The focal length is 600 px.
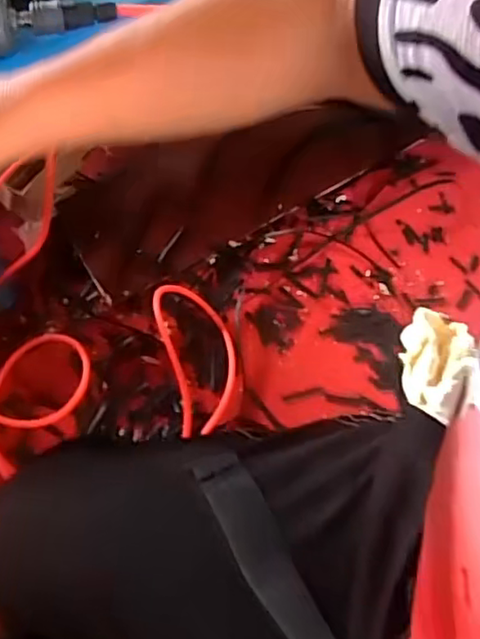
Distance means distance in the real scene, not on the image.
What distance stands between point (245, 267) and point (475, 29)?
2.429 feet

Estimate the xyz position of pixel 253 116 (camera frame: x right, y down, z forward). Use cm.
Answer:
(0.8, -10.8, 30.4)

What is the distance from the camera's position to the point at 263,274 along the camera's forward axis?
951 mm

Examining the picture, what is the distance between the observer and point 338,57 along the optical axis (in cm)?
28.2

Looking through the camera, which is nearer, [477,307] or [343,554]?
[343,554]

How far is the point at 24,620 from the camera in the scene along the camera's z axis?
0.420 meters

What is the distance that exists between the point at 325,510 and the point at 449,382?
108 mm

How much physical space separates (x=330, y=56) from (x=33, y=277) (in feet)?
2.455

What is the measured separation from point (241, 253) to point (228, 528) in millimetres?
605

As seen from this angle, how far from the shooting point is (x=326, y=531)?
40.3 centimetres

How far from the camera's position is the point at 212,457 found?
1.421 feet

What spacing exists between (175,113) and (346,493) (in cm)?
25.9

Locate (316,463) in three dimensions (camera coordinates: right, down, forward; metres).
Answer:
(0.046, 0.086, 0.431)

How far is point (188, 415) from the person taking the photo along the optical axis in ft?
2.804

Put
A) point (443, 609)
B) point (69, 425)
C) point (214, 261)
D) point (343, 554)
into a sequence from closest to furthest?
point (443, 609) < point (343, 554) < point (69, 425) < point (214, 261)

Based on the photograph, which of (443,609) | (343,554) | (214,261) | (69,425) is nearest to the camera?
(443,609)

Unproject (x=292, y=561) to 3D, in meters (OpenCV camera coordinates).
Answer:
(0.026, 0.128, 0.386)

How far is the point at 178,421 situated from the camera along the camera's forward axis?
848 millimetres

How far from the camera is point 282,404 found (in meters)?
0.879

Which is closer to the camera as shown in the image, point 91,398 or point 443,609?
point 443,609

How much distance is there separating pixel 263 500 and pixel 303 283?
0.577 metres

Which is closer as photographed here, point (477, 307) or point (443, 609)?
point (443, 609)

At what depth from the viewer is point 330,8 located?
0.264 meters
